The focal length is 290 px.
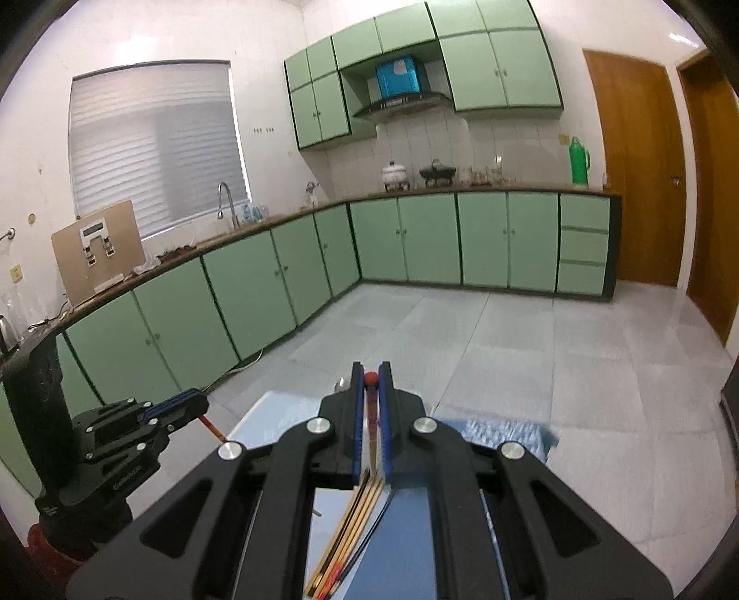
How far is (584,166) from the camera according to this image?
128.3cm

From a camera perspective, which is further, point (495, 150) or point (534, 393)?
point (495, 150)

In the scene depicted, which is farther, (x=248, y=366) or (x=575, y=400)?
(x=248, y=366)

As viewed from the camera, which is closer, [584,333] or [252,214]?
[584,333]

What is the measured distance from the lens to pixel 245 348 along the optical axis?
5.294 ft

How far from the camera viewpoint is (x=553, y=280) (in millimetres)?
1698

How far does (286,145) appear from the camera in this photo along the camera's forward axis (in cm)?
230.7

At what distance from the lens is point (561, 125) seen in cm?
154.0

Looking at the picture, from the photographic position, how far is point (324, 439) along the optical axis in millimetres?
73

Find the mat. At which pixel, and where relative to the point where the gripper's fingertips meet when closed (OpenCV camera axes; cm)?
(407, 540), offset (4.8, 28.4, 14.8)

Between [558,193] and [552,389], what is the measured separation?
1.21m

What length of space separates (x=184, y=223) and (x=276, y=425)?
180.9 centimetres

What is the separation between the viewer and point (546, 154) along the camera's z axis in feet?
5.69

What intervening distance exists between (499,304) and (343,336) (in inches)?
42.91

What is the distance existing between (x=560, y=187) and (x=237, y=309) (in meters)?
2.17

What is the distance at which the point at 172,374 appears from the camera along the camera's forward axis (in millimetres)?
1211

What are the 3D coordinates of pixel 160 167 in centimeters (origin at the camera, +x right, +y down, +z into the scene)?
(-146.5, -93.9, 140.4)

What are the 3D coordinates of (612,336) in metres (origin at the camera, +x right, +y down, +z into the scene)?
(1.436, 0.203, 1.214)
